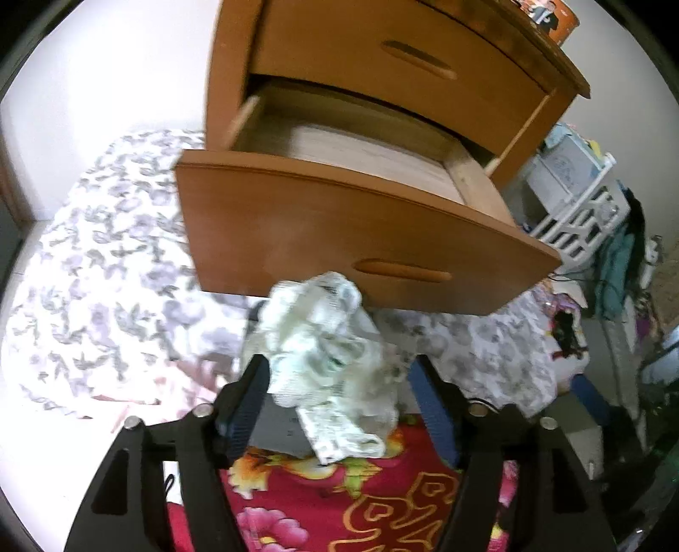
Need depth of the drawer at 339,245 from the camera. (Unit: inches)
7.5 in
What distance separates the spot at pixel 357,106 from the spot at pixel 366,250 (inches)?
12.1 in
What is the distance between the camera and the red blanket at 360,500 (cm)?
15.3 cm
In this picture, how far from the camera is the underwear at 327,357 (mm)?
196 mm
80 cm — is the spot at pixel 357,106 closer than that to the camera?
Yes
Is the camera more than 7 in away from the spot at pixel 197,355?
Yes
